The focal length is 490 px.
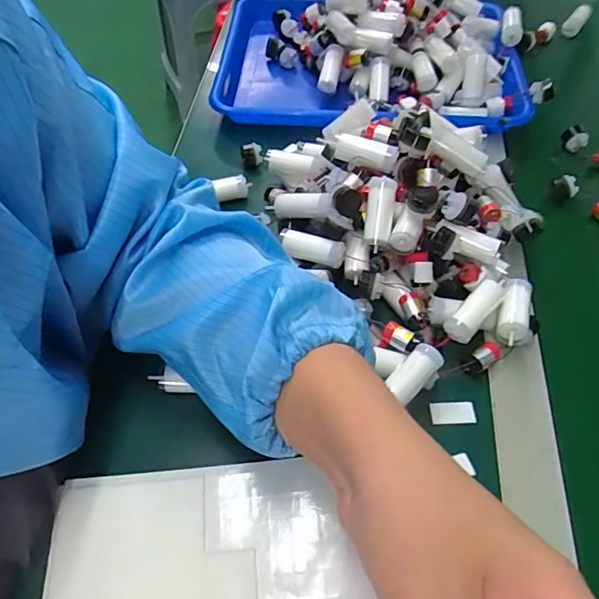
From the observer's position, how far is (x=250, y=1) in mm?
647

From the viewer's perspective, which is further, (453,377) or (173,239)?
(453,377)

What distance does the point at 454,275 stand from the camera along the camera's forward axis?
0.390 metres

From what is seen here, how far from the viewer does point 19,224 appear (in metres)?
0.213

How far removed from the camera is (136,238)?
0.296 m

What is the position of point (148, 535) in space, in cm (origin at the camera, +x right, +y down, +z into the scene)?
(-9.2, 14.3, 29.5)

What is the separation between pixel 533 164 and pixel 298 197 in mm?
323

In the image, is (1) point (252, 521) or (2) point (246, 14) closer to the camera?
(1) point (252, 521)

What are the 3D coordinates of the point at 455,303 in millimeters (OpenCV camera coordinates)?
(118, 3, 373)

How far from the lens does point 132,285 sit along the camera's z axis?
297 millimetres

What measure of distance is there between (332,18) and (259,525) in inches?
19.86

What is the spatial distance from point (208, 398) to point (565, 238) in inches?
15.42

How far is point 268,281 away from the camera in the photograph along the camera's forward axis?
0.835 feet

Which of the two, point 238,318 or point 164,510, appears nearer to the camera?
point 238,318

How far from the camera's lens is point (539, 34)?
2.076 feet

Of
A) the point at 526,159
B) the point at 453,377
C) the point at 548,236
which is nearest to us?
the point at 453,377

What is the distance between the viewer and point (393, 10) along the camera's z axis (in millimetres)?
536

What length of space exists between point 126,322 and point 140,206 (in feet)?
0.235

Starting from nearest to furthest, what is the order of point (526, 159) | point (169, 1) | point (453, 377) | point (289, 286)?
point (289, 286)
point (453, 377)
point (526, 159)
point (169, 1)

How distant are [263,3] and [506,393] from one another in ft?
1.883

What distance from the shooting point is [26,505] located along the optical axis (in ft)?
0.866

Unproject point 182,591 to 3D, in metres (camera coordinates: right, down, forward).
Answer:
(-0.067, 0.168, 0.280)

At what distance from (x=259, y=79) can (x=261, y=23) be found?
0.300 ft
